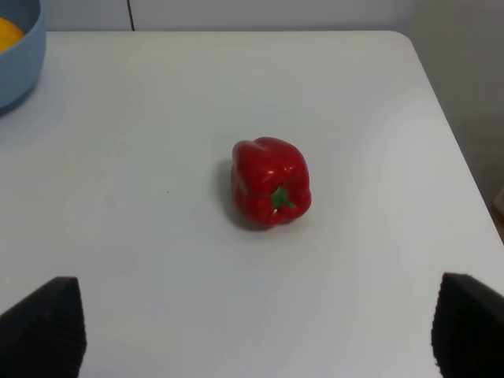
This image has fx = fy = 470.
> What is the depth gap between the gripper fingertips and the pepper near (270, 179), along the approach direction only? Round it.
About 0.30 m
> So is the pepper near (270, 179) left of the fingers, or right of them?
Right
